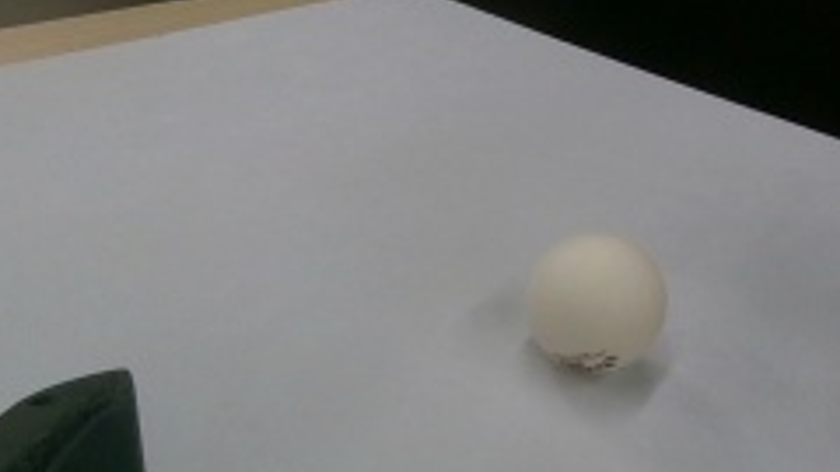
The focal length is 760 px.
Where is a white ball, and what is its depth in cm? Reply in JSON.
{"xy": [596, 298], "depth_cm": 20.5}
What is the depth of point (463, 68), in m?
0.41
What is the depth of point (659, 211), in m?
0.32
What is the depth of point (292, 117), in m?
0.34
